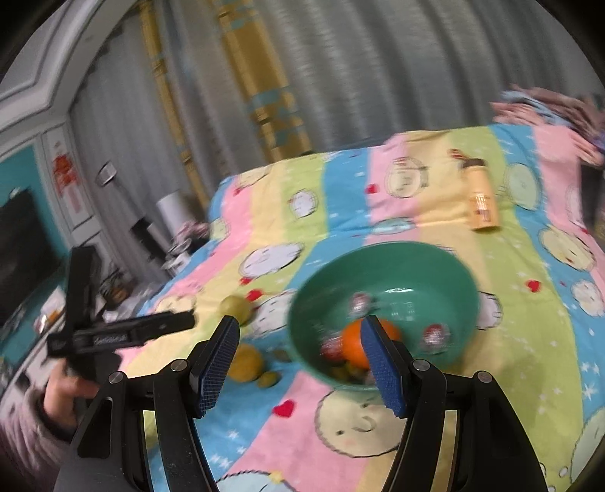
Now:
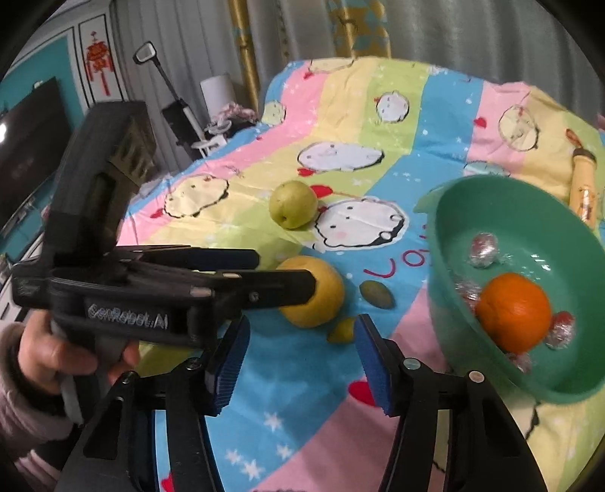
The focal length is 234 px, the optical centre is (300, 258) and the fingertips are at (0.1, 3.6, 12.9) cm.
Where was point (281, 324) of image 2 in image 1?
[231, 383]
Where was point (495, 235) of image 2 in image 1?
[366, 291]
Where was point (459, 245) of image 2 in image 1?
[341, 308]
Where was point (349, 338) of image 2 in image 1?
[269, 384]
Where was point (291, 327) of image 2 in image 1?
[237, 384]
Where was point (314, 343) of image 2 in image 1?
[251, 389]
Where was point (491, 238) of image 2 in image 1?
[362, 295]
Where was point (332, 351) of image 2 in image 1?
[261, 392]
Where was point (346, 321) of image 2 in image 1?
[268, 375]
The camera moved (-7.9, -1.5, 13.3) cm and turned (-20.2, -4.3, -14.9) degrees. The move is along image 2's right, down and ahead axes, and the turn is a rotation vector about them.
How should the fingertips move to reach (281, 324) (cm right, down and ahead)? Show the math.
In image 1: (231, 383)
Lens distortion: too large to triangulate
Depth: about 18.4 cm
Right of the camera = (x - centre x) * depth / focal length = (281 - 300) * 18.4 / 234 = -1.5 cm
Down from the camera = (y - centre y) * depth / focal length = (324 - 258) * 18.4 / 234 = 5.2 cm
Offset = (right, down, depth) - fingertips = (-1.5, 5.2, 18.4) - (0.1, 3.6, 12.9) = (-1.6, 1.6, 5.5) cm
Would closing now pinch that exact spot? no
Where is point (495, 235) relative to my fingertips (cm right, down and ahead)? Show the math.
In image 1: (366, 291)
Lens distortion: too large to triangulate
Depth: about 17.8 cm
Right of the camera: about 20.1 cm
Down from the camera: about -2.4 cm
Offset = (right, down, depth) - fingertips = (20.1, -2.4, 17.8) - (0.1, 3.6, 12.9) = (20.0, -6.0, 4.9) cm
Would closing now pinch that exact spot? no
